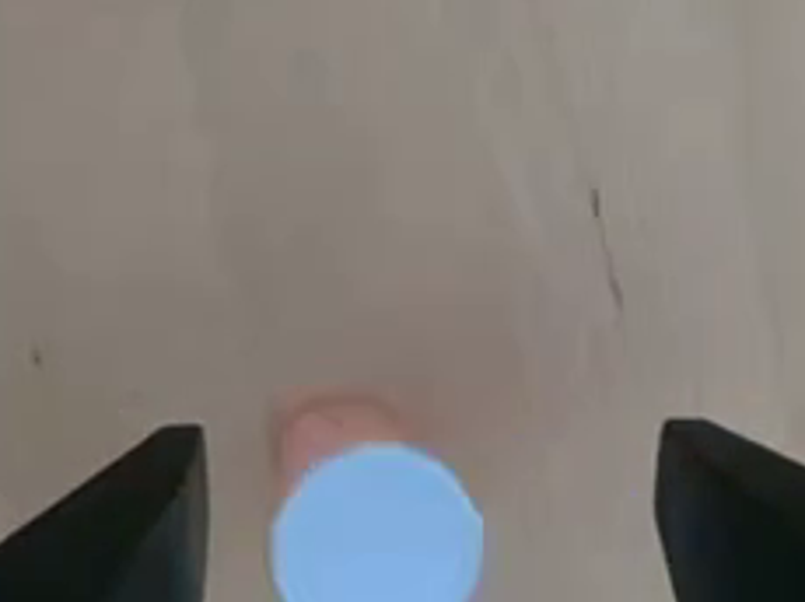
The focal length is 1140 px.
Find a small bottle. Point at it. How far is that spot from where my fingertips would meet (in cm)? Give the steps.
Where the fingertips would meet: pixel (456, 480), depth ~ 10.9 cm
Small bottle: pixel (379, 526), depth ~ 14.1 cm
Forward = object depth - fingertip depth = 14.1 - 10.9 = 3.2 cm
Right of the fingertips ~ -0.6 cm
Down from the fingertips ~ 1.1 cm
Distance = sqrt(forward**2 + right**2 + down**2) = sqrt(3.2**2 + (-0.6)**2 + 1.1**2) = 3.4 cm
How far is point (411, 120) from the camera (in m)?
0.205
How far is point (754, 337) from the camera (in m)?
0.209
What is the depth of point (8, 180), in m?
0.201
